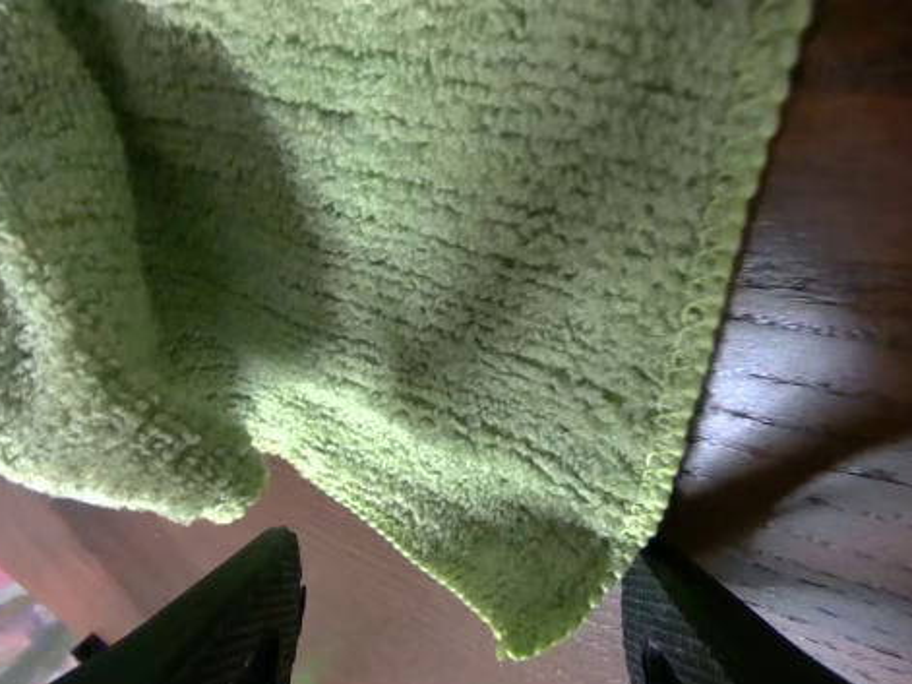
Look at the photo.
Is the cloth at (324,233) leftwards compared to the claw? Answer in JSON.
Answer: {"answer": true}
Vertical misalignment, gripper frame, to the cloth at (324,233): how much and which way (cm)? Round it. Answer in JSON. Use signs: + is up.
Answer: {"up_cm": 5}
